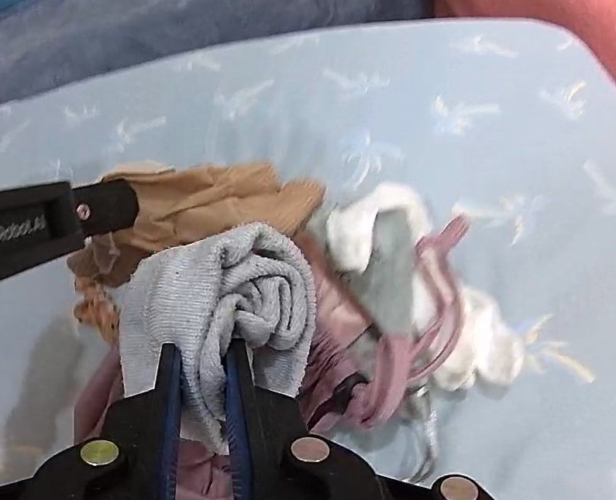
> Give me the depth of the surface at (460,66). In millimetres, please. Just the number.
348
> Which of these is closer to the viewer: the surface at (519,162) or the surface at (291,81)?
surface at (519,162)
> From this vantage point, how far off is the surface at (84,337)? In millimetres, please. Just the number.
256
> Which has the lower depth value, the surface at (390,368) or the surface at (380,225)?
surface at (390,368)
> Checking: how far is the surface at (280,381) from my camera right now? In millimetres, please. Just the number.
133
